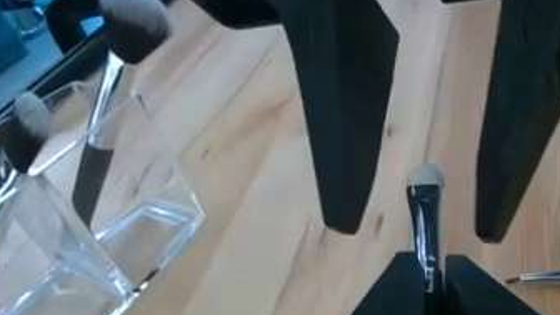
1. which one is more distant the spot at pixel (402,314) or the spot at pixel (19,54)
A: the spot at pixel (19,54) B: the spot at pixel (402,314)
A
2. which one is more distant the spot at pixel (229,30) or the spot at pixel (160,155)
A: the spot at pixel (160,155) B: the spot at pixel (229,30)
B
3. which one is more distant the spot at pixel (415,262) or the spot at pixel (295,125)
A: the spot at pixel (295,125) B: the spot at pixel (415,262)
A
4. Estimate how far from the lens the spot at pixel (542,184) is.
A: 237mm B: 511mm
A
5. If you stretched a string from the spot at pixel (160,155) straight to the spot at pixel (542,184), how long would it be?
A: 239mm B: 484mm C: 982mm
A
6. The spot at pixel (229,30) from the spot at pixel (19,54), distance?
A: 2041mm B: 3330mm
B
